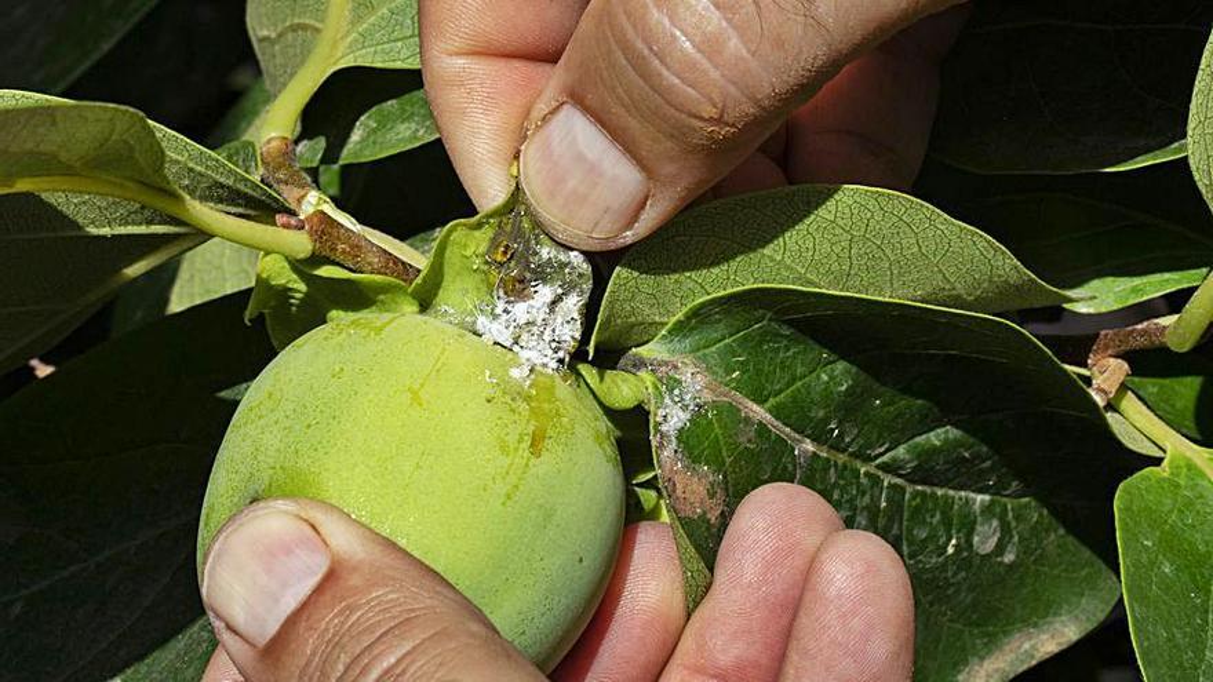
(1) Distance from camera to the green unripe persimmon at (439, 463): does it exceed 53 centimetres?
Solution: no
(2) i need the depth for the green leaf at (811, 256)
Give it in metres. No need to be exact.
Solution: 0.29 metres
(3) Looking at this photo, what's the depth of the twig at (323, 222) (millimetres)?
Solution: 291 millimetres
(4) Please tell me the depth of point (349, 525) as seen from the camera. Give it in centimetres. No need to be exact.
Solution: 26 centimetres
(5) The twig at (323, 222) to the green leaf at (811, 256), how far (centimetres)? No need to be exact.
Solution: 7 centimetres
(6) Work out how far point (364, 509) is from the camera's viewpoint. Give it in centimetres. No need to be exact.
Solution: 26 centimetres
